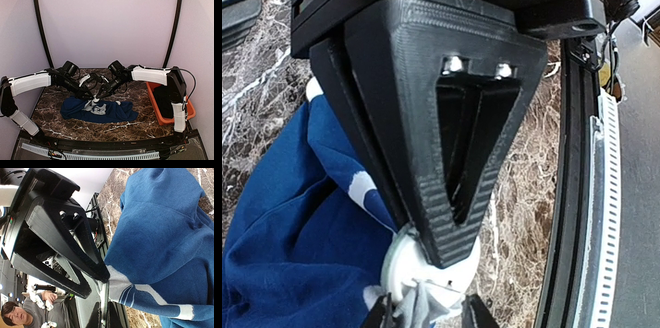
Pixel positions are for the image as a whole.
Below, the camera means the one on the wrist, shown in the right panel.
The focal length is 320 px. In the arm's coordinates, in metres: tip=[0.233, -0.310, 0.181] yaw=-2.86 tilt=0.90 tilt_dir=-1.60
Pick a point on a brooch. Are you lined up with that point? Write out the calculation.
Brooch: pixel (397, 266)
Spot straight below the gripper: (429, 307)
Gap right in the picture ≈ -0.013 m
Gap up in the picture ≈ 0.013 m
Picture right, in the arm's axes = (cos(yaw), sin(yaw)) = (cos(-2.86), sin(-2.86)) = (-0.961, -0.278)
Picture up, in the arm's axes = (-sin(yaw), cos(yaw)) = (0.278, -0.961)
Move = gap right × picture right + gap up × picture up = -0.013 × (-0.961, -0.278) + 0.013 × (0.278, -0.961) = (0.016, -0.009) m
Target = tip + move = (0.233, -0.310) + (0.016, -0.009) = (0.249, -0.319) m
Distance to move = √(0.016² + (-0.009)²) = 0.018 m
Lined up (within 0.02 m)? 0.018 < 0.02, so yes
